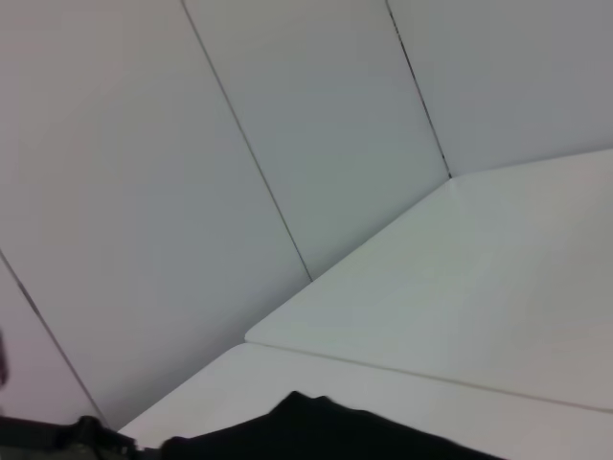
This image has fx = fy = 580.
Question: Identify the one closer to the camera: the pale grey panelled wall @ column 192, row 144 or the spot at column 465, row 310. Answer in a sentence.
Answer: Looking at the pale grey panelled wall @ column 192, row 144 and the spot at column 465, row 310, what sits nearer the lens is the spot at column 465, row 310.

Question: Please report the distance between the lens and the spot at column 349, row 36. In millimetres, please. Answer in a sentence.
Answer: The camera depth at the spot at column 349, row 36 is 1023mm.

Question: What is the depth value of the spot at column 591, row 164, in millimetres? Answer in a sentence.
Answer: The photo places the spot at column 591, row 164 at a depth of 913mm.

